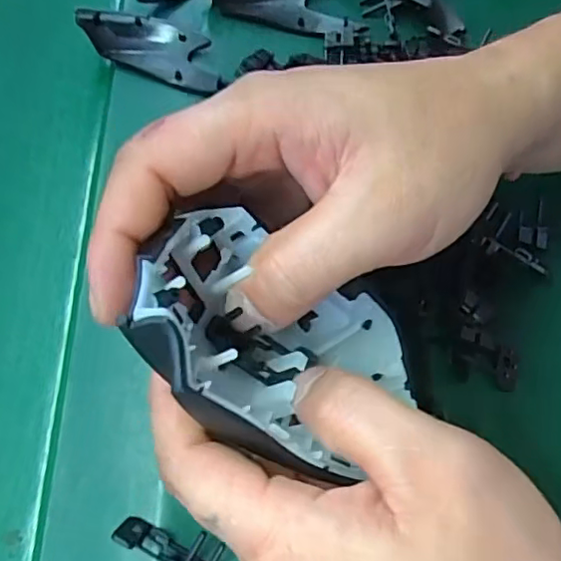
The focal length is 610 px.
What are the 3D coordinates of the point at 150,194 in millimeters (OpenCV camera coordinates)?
(-39, -26, 184)

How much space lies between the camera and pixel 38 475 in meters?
0.28

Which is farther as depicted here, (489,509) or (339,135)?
(339,135)

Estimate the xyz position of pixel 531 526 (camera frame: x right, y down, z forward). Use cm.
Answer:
(7.0, 6.8, 16.4)

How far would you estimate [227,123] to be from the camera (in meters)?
0.18

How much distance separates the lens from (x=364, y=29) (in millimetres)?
346

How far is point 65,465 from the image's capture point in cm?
27.9

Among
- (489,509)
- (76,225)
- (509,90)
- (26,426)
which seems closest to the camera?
(489,509)

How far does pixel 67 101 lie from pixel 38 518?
0.22 metres

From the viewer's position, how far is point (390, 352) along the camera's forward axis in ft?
0.75

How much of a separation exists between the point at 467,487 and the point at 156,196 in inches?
4.82

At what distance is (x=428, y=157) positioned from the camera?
0.19 m

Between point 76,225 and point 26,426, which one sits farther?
point 76,225

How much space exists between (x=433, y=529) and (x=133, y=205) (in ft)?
0.41

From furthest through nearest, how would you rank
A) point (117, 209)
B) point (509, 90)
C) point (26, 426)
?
point (26, 426), point (509, 90), point (117, 209)

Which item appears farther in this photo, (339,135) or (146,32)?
(146,32)

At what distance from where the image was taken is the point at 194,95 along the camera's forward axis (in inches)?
13.44

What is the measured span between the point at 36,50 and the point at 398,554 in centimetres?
34.7

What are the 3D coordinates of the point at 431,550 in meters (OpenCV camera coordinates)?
(0.040, 0.071, 0.155)

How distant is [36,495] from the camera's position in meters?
0.28

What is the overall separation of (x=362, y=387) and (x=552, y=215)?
0.602 ft

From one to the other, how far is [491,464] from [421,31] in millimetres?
256

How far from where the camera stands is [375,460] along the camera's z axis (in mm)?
172
